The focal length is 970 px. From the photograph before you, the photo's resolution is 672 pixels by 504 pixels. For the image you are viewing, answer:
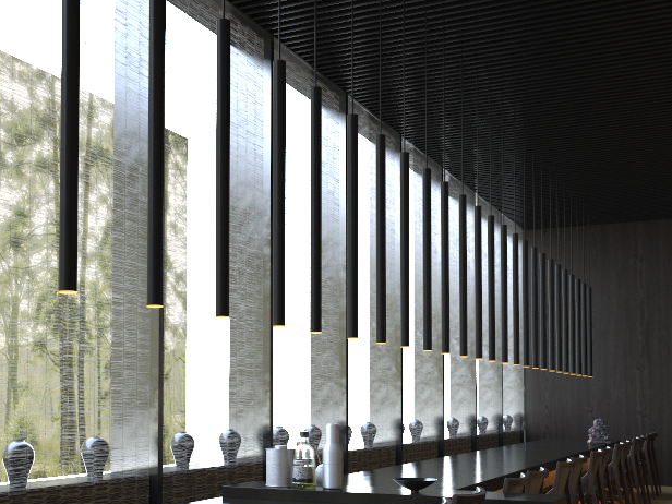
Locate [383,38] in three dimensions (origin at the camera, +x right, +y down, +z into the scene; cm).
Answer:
(35, -159, 753)

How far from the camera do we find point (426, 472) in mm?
7107

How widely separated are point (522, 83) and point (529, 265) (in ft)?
23.9

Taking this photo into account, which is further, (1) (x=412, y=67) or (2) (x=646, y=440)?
(2) (x=646, y=440)

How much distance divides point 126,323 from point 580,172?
24.7ft

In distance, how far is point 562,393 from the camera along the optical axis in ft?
49.3

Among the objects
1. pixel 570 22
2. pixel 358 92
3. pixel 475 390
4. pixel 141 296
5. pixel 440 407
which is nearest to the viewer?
pixel 141 296

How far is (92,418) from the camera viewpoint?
25.8 meters

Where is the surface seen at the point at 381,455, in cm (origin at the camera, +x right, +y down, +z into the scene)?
(44, 197, 927)

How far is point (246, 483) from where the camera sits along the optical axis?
210 inches

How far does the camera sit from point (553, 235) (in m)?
15.4

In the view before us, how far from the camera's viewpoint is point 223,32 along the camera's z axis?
417cm

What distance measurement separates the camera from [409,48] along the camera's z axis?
25.2ft

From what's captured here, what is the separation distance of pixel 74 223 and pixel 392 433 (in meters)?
7.01

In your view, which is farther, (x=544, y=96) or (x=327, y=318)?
(x=544, y=96)

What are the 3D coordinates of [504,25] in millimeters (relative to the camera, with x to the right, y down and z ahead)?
(1200, -1612, 7294)

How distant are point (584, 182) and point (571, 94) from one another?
11.9 feet

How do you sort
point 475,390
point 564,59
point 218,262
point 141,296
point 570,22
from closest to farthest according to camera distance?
1. point 218,262
2. point 141,296
3. point 570,22
4. point 564,59
5. point 475,390

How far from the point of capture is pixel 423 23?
720cm

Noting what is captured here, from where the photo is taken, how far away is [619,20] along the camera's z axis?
7301 millimetres

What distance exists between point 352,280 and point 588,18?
9.91 feet

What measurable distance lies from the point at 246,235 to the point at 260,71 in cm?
123

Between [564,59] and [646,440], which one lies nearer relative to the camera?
[564,59]
